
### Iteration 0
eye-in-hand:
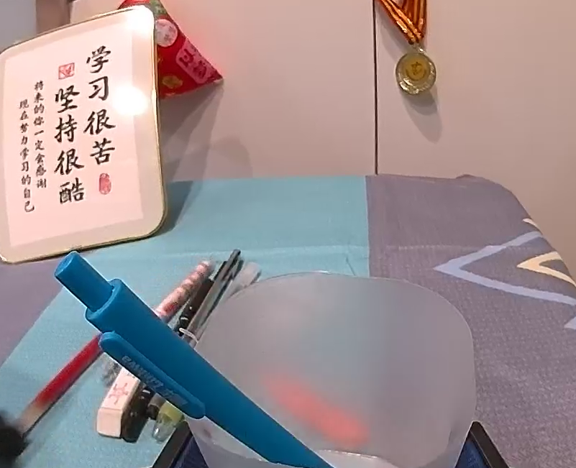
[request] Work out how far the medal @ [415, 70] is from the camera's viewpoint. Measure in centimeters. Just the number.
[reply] 56.9
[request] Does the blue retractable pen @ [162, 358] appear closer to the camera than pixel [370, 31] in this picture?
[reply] Yes.
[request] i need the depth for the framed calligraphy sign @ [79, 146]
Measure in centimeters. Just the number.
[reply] 39.7

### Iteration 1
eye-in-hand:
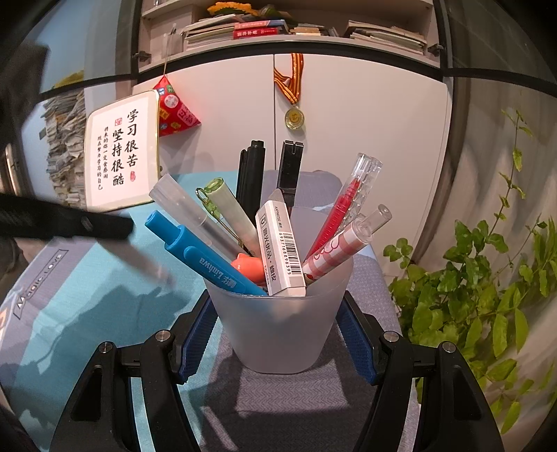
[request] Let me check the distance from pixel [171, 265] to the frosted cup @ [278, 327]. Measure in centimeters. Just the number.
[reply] 18.3
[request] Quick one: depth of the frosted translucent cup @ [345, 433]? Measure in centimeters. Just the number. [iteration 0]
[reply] 15.6
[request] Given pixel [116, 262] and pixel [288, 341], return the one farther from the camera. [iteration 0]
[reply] pixel [116, 262]
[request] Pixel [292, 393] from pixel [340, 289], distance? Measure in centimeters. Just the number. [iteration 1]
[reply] 8.8
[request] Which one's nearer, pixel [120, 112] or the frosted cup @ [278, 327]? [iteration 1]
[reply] frosted cup @ [278, 327]
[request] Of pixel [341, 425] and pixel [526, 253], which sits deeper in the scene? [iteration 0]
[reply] pixel [526, 253]
